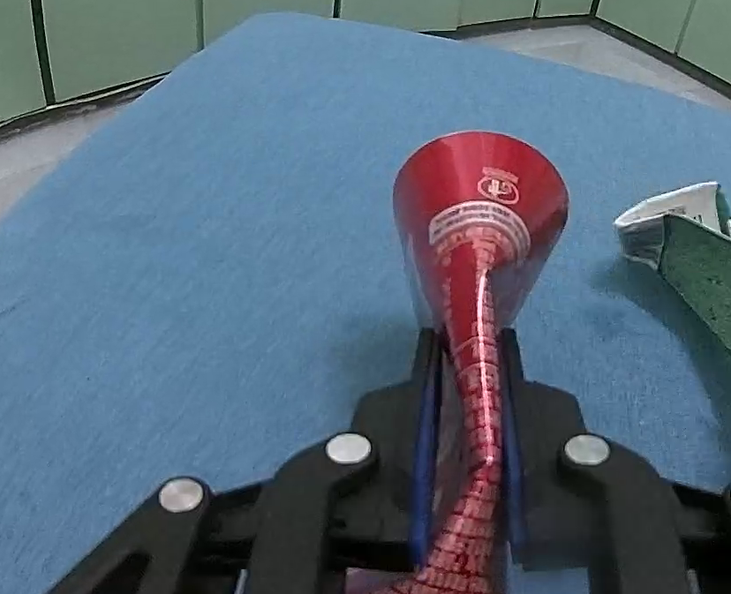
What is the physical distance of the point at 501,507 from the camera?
76mm

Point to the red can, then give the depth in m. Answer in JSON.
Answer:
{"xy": [473, 274], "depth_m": 0.098}

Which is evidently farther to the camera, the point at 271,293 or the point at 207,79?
the point at 207,79

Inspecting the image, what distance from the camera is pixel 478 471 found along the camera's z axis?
7.8cm

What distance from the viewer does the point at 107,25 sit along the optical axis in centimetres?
112.7

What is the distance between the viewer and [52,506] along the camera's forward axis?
14.1 centimetres

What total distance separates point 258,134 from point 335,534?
25.3 cm

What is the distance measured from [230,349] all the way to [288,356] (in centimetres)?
2.1

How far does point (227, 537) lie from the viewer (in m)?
0.07

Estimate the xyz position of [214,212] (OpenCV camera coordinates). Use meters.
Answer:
(-0.069, -0.036, 0.239)

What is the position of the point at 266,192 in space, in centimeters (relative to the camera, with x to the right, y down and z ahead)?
(-4.8, -4.8, 25.0)

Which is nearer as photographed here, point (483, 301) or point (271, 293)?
point (483, 301)

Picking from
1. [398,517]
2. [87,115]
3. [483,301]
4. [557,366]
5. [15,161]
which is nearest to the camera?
[398,517]

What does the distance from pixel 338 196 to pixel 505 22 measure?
6.436 ft

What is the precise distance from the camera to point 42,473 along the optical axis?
0.483 ft

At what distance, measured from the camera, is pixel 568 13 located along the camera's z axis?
200.4cm

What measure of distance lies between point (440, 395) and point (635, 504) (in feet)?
0.14

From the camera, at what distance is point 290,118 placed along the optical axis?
11.81 inches
